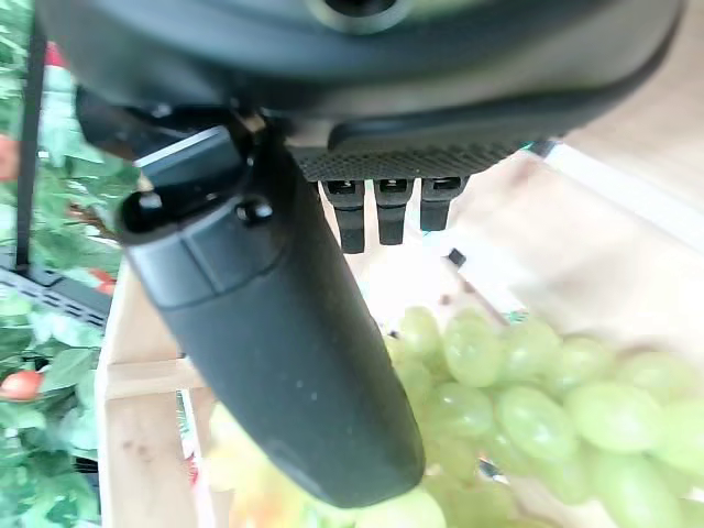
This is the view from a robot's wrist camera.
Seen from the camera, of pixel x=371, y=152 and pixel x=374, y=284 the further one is pixel x=374, y=284.
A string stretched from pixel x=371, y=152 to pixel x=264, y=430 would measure 2.4 inches.
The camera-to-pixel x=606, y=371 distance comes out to 5.2 inches.
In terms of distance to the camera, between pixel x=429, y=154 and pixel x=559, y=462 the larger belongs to pixel x=559, y=462.
